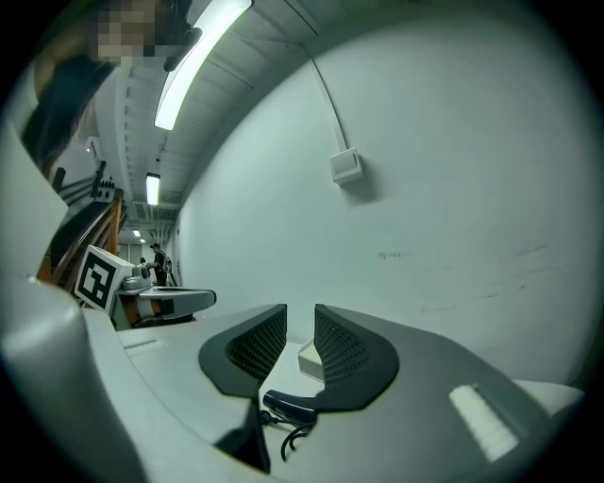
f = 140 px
### Please verify whether the lens is less than 0.57 metres from point column 336, row 271. Answer yes or no.
Yes

### Which object has the greater depth, point column 310, row 206 or point column 204, row 266?
Point column 204, row 266

### Which is nearer in depth, point column 346, row 110 or point column 190, row 193?
Point column 346, row 110

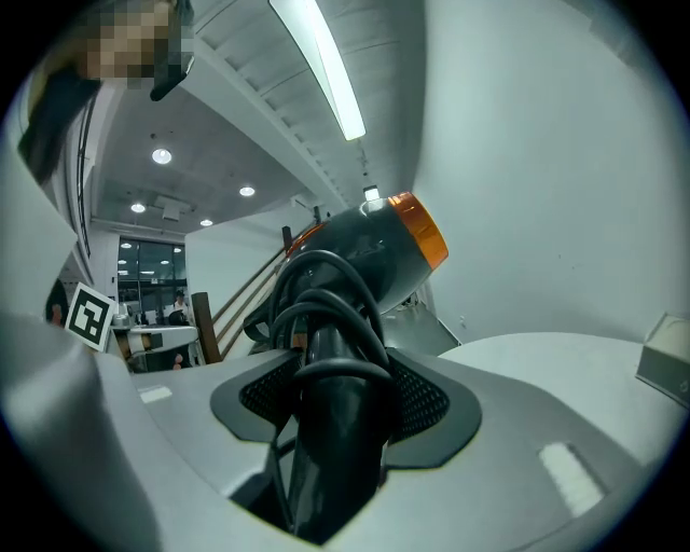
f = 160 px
### Please verify whether the lens is less than 0.54 metres from point column 449, row 195. Answer yes or no.
No

### Which object has the greater depth, point column 419, row 347 or point column 364, row 198?
Point column 364, row 198

### Which is nearer in depth, point column 440, row 150 or point column 413, row 126?
Point column 440, row 150

